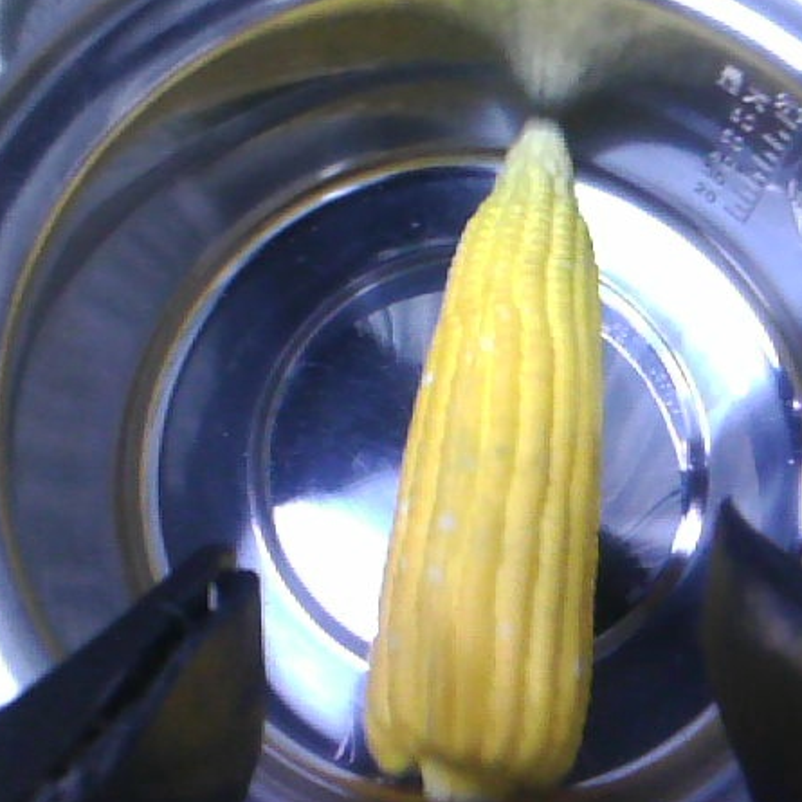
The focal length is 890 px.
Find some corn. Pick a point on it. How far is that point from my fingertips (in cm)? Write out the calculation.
Where the fingertips would meet: pixel (483, 602), depth ~ 11.7 cm
Corn: pixel (480, 651), depth ~ 16.7 cm
Ahead = object depth - fingertip depth = 16.7 - 11.7 = 5.0 cm
Right of the fingertips ~ 0.1 cm
Down from the fingertips ~ 2.3 cm
Distance = sqrt(ahead**2 + right**2 + down**2) = sqrt(5.0**2 + 0.1**2 + 2.3**2) = 5.5 cm
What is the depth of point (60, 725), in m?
0.074
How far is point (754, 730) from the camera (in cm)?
10.0
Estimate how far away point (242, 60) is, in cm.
21.4
